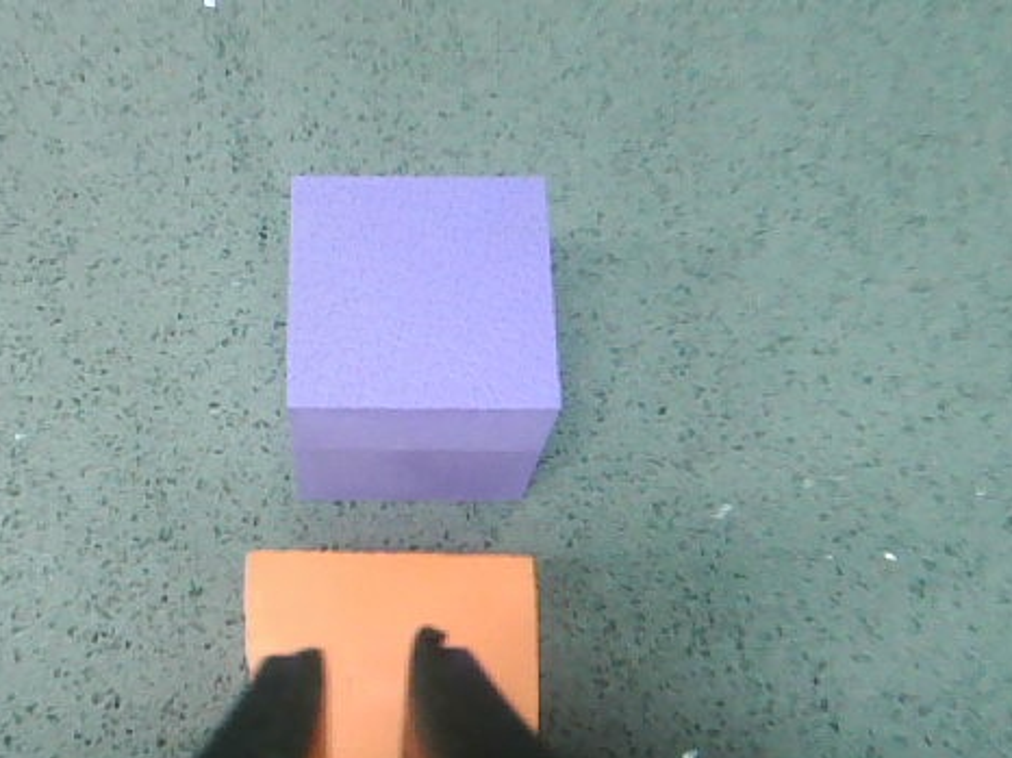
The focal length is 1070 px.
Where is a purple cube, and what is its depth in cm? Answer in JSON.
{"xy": [422, 396], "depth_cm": 23.1}
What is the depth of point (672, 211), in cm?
31.7
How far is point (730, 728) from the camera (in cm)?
26.5
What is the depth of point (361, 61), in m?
0.338
